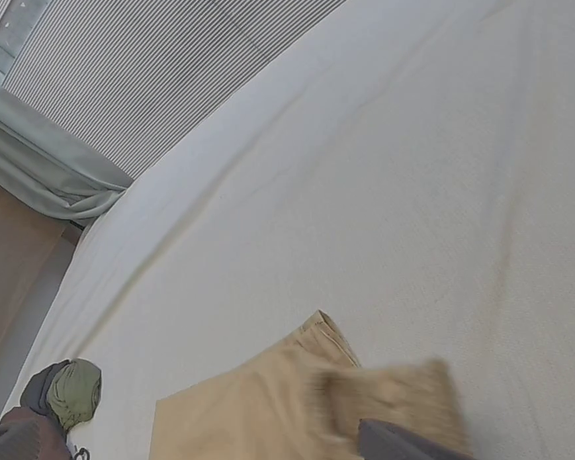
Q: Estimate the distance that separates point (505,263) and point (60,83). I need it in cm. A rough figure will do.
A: 139 centimeters
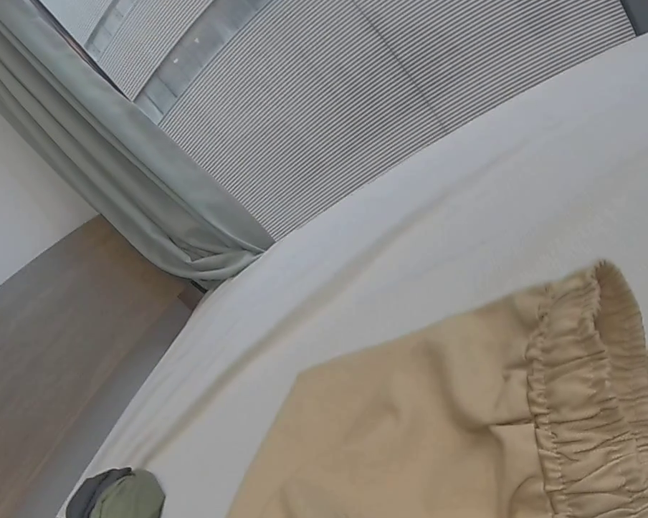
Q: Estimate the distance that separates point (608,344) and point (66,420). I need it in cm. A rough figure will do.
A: 105 centimeters
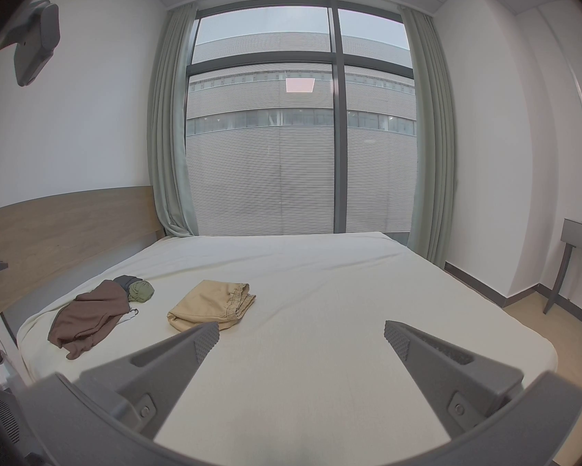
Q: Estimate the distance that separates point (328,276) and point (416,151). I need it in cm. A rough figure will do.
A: 151 centimeters
